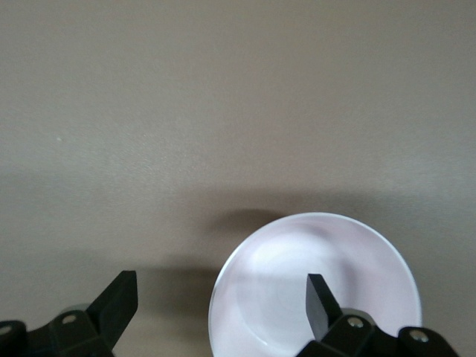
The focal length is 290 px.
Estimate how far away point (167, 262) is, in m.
0.197
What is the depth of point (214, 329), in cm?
16.1
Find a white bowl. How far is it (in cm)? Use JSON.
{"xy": [256, 315], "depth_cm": 19.0}
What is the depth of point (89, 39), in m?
0.197
